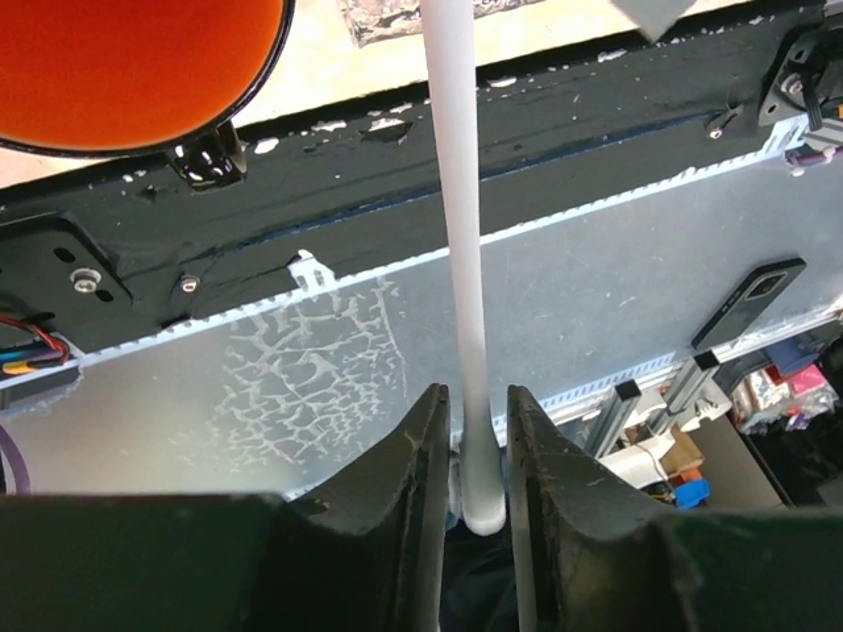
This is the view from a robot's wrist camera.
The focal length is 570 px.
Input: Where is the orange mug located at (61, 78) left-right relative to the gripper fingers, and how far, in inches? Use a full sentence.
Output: To be in line with the orange mug located at (61, 78), the fingertips should slide 3.7 in to the left.
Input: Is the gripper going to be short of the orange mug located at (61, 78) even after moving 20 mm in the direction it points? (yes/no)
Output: Yes
